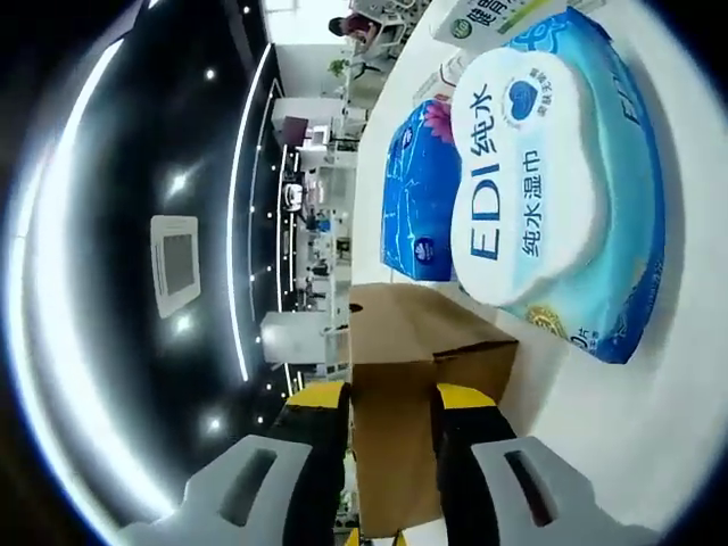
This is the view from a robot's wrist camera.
### i need the depth for the surface at (292, 182)
Reply in plain English.
The surface at (292, 182) has a depth from the camera of 2.99 m.

### i need the depth for the surface at (312, 190)
Reply in plain English.
The surface at (312, 190) has a depth from the camera of 3.15 m.

### i need the depth for the surface at (236, 157)
Reply in plain English.
The surface at (236, 157) has a depth from the camera of 3.15 m.

### i need the depth for the surface at (388, 234)
Reply in plain English.
The surface at (388, 234) has a depth from the camera of 0.20 m.

